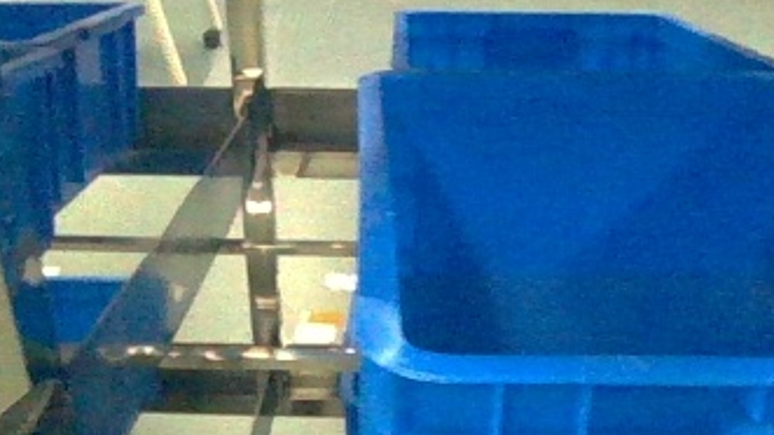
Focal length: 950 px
tool tip to the blue tray seen at [676, 391] along axis:
13.9 cm
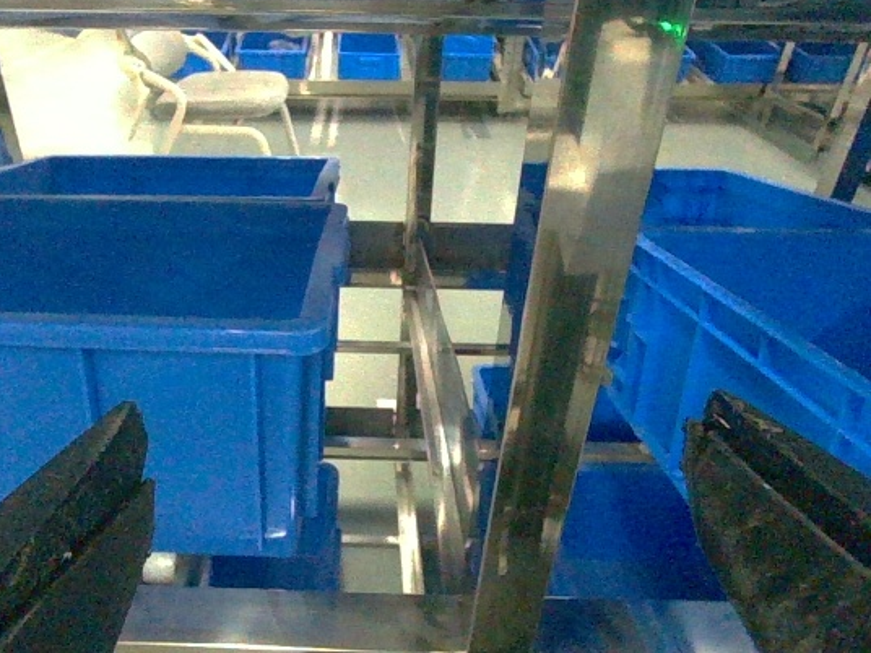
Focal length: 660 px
tool tip to the blue tray seen at [2, 376] along axis:
22.8 cm
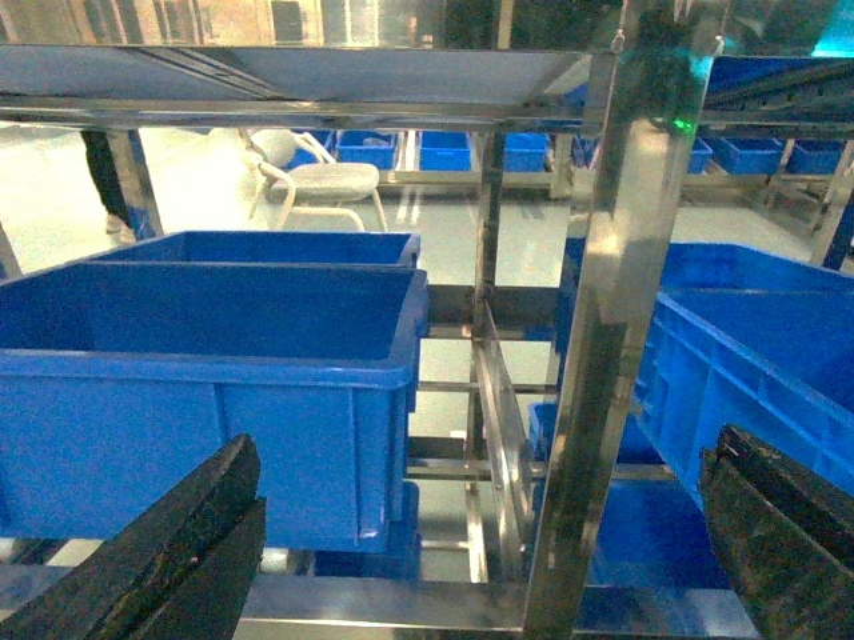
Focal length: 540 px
tool tip to the post seen at [665, 40] along axis:
14.4 cm
